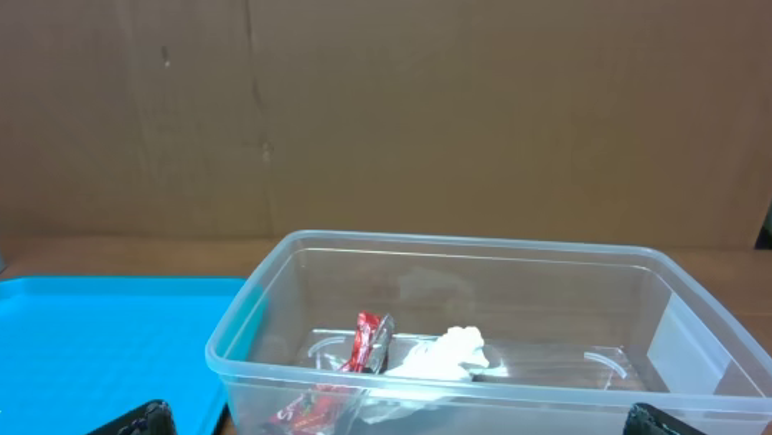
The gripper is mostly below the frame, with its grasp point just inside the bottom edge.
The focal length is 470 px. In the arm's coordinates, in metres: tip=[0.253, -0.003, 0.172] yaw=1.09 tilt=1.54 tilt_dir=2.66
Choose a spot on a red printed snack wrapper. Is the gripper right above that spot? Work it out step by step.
Red printed snack wrapper: at (312, 422)
Spot straight below the gripper: below the image
Error right in the image ≈ -0.046 m
Error up in the image ≈ 0.129 m
Image right, in the arm's axes = (cos(yaw), sin(yaw)) = (cos(1.09), sin(1.09)) = (0.462, 0.887)
Image up, in the arm's axes = (-sin(yaw), cos(yaw)) = (-0.887, 0.462)
Move = error right · image right + error up · image up = -0.046 · (0.462, 0.887) + 0.129 · (-0.887, 0.462) = (-0.136, 0.019) m
Goal = tip + move = (0.253, -0.003) + (-0.136, 0.019) = (0.117, 0.016) m
Distance to move = √((-0.136)² + 0.019²) = 0.137 m
Lined up (within 0.02 m)? 0.137 ≥ 0.02, so no
